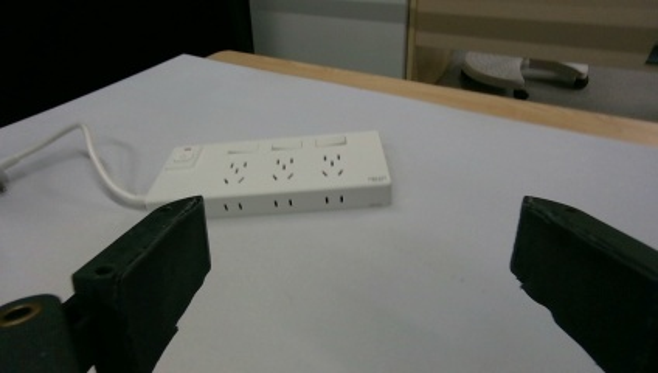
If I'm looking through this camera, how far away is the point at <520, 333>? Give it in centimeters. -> About 20.0 cm
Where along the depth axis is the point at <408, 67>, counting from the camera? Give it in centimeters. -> About 152.9 cm
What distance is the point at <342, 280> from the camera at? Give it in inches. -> About 9.4 in
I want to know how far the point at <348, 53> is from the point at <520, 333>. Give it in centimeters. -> About 161.1 cm
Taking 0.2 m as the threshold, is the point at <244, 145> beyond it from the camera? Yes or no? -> Yes
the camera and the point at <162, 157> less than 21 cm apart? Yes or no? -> No
